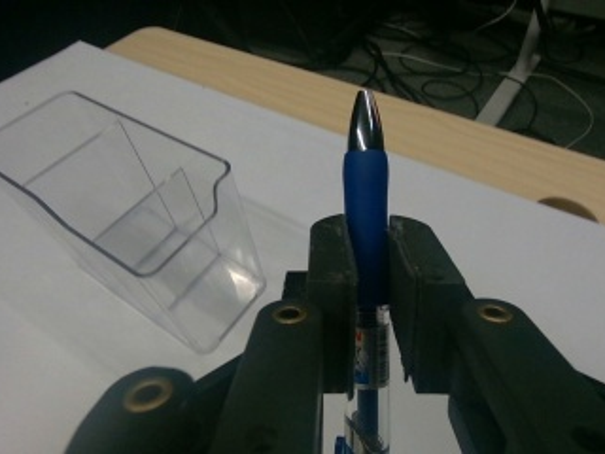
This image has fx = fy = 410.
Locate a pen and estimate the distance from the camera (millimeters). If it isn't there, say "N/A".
[365, 203], 85 millimetres

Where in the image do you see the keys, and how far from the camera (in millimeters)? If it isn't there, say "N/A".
N/A

